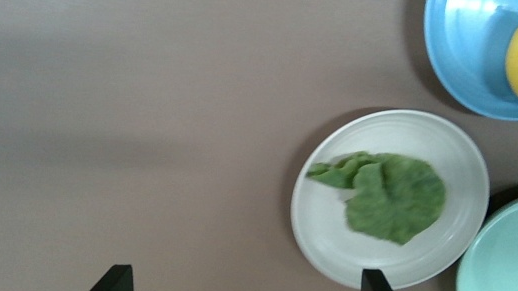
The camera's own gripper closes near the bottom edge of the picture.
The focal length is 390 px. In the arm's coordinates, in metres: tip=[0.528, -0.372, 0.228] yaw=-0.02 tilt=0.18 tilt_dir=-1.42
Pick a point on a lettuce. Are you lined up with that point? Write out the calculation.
Lettuce: at (389, 195)
Spot straight below the gripper: (254, 140)
Error right in the image ≈ 0.136 m
Error up in the image ≈ -0.057 m
Image right, in the arm's axes = (cos(yaw), sin(yaw)) = (cos(-0.02), sin(-0.02)) = (1.000, -0.020)
Image up, in the arm's axes = (-sin(yaw), cos(yaw)) = (0.020, 1.000)
Move = error right · image right + error up · image up = 0.136 · (1.000, -0.020) + (-0.057) · (0.020, 1.000) = (0.135, -0.060) m
Target = tip + move = (0.528, -0.372) + (0.135, -0.060) = (0.663, -0.432) m
Distance to move = √(0.135² + (-0.060)²) = 0.148 m
Lined up (within 0.02 m)? 0.148 ≥ 0.02, so no
